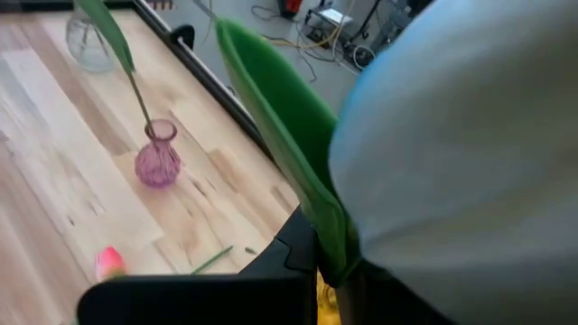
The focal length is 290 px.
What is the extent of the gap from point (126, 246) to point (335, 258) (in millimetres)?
380

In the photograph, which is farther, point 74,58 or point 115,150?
point 74,58

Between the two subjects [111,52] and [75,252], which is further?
[111,52]

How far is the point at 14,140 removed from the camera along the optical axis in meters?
0.40

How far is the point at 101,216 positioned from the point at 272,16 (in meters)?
2.99

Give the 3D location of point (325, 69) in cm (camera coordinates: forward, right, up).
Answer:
(266.8, 29.5, 86.2)

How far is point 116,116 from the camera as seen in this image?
482 millimetres

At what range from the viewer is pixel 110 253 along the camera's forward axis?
33.4cm

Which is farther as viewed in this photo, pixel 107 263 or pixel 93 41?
pixel 93 41

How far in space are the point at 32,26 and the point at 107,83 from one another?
18.2cm

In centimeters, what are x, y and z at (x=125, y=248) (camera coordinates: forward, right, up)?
(36.9, -21.5, -10.8)

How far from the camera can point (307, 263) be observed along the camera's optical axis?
0.06 metres

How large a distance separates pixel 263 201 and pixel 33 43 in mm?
492

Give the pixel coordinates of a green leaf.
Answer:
[281,126]

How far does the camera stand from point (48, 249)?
338 millimetres

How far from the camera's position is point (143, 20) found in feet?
2.18

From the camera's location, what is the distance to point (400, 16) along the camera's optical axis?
8.836 feet

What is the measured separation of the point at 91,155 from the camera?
16.79 inches
